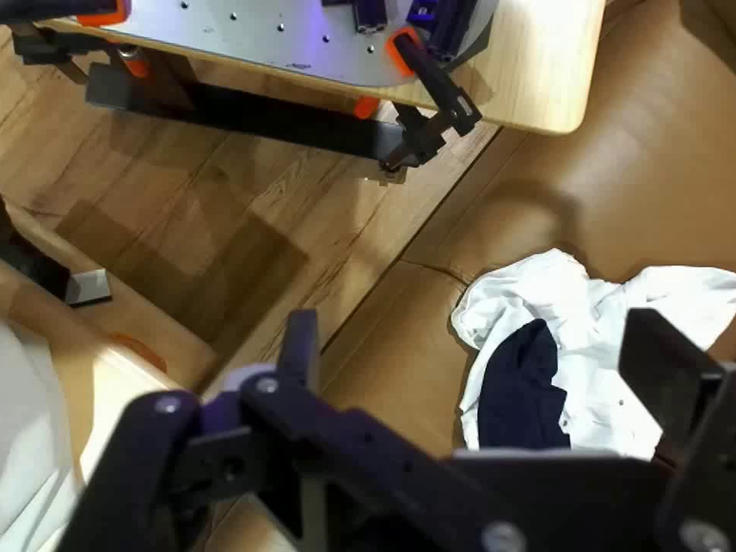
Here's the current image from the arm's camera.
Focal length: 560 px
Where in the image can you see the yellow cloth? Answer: Not visible.
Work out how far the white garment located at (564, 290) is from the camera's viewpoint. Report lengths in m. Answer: 0.808
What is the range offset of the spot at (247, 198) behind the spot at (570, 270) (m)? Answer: 0.489
